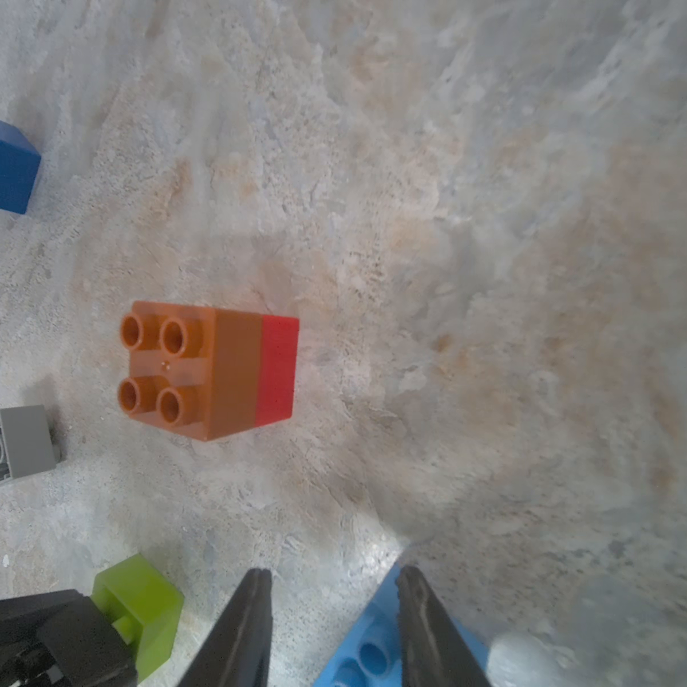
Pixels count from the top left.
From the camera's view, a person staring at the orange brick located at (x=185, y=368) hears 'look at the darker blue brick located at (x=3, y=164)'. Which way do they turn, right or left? left
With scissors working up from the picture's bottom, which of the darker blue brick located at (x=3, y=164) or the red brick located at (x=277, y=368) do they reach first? the red brick
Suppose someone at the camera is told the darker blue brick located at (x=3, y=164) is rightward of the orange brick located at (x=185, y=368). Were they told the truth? no
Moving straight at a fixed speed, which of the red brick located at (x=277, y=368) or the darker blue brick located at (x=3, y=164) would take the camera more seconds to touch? the darker blue brick
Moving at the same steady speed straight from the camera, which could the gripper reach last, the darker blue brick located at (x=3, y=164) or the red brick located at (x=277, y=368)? the darker blue brick
